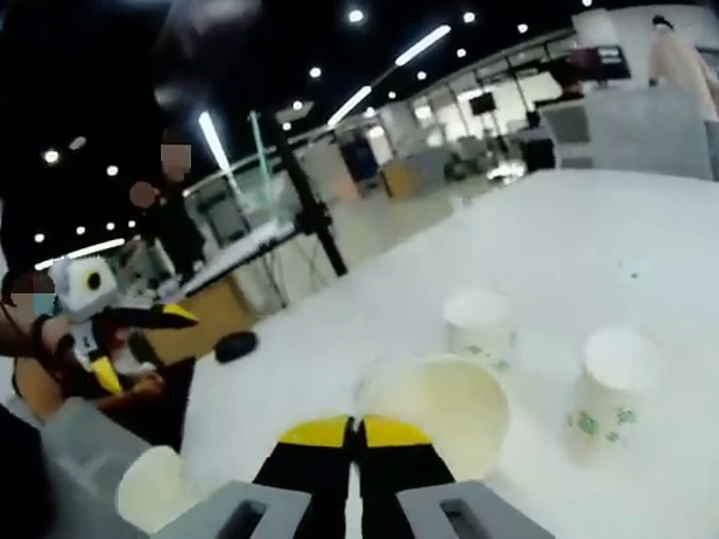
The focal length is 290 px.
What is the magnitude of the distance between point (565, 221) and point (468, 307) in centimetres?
41.1

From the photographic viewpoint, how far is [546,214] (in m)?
0.512

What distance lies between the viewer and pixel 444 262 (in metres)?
0.504

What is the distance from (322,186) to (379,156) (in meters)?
1.231

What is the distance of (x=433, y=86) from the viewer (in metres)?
4.373

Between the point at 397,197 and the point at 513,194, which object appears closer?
the point at 513,194

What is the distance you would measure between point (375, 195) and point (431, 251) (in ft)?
16.390

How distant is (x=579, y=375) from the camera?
0.608 ft

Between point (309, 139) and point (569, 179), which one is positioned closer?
point (569, 179)

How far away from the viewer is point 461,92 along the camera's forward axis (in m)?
4.251

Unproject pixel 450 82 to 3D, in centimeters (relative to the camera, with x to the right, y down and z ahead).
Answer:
(165.4, -339.6, 425.2)

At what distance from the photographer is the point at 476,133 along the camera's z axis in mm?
4340

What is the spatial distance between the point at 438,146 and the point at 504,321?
516.3 centimetres

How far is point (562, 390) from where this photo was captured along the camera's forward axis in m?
0.182

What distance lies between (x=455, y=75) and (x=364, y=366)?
5561mm

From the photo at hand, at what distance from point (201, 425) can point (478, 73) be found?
5716mm

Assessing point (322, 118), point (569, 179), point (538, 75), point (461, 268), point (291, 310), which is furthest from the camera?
point (322, 118)

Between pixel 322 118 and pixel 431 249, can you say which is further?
pixel 322 118

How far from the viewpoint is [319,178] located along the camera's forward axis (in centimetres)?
532.9

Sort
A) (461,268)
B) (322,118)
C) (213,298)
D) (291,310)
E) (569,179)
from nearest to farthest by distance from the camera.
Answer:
(461,268) < (291,310) < (569,179) < (213,298) < (322,118)

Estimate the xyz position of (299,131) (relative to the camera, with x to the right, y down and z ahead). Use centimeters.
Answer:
(-113.2, -267.1, 505.3)

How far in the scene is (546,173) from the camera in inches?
31.96

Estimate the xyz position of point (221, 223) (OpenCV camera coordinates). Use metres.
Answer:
(-2.757, -0.966, 5.315)
